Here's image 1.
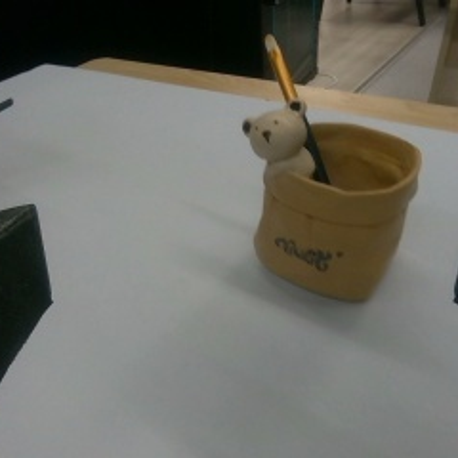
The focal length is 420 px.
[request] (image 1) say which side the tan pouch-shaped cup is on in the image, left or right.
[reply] right
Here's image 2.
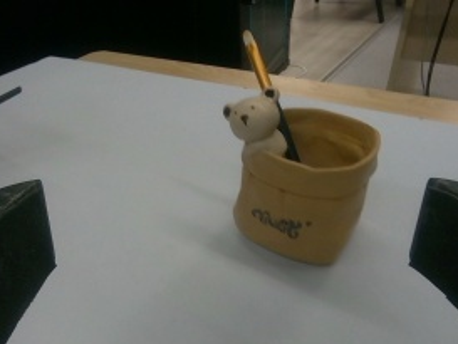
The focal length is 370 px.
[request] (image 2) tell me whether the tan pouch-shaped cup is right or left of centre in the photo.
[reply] right
